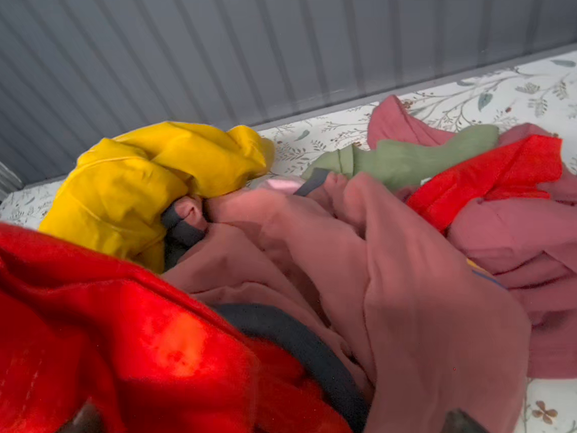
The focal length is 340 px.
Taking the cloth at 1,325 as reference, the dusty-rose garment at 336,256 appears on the right side in the photo.
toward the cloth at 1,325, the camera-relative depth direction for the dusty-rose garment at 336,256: closer
